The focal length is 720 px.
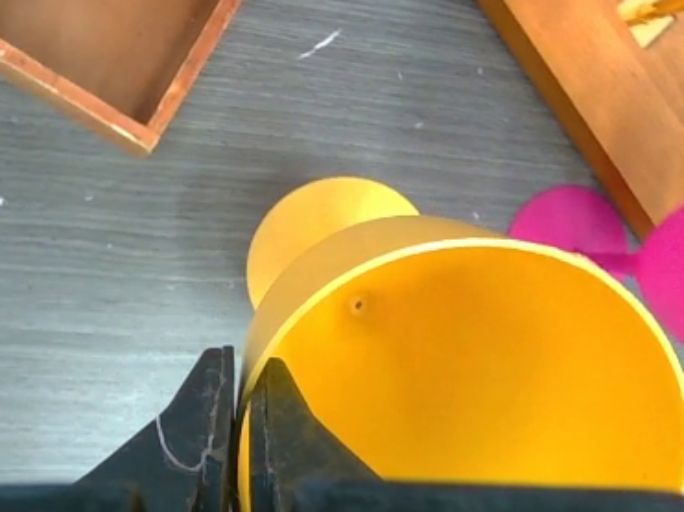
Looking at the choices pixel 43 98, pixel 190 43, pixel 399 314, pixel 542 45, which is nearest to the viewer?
pixel 399 314

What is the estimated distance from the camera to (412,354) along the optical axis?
0.197 m

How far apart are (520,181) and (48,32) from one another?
0.236 metres

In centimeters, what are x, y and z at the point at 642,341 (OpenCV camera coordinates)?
(5.2, 1.5, 13.4)

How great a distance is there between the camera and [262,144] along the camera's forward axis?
1.086 ft

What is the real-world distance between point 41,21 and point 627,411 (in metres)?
0.264

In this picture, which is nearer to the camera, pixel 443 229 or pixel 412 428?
pixel 443 229

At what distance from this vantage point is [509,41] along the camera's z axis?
14.46 inches

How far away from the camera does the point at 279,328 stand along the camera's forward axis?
0.119m

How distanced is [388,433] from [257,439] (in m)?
0.091

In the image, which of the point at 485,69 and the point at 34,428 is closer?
the point at 34,428

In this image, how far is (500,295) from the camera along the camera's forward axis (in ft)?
0.561

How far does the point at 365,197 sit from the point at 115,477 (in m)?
0.211

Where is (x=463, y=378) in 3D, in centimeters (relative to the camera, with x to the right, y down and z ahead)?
(3.0, 3.0, 18.2)

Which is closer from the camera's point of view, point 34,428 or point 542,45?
point 34,428

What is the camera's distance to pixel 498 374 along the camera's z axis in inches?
6.87

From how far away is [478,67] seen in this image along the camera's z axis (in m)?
0.368

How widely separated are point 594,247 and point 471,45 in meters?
0.123

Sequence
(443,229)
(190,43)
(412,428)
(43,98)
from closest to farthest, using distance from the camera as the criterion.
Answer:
(443,229) < (412,428) < (43,98) < (190,43)

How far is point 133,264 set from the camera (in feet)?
1.024

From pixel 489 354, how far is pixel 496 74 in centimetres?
22.8

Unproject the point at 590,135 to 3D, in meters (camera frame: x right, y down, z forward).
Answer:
(0.120, -0.059, 0.373)

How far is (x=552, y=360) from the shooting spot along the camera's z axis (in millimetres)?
161
